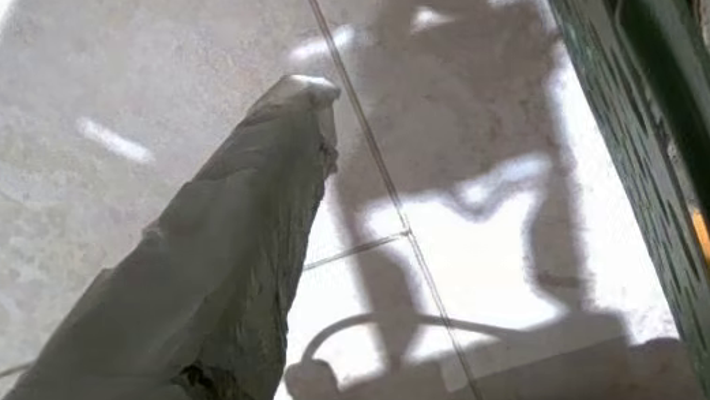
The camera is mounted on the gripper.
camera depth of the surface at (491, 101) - 46.1 centimetres.
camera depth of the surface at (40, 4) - 44.2 centimetres.
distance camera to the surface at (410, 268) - 49.8 centimetres.
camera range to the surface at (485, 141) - 47.0 centimetres.
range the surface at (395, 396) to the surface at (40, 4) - 27.5 centimetres.
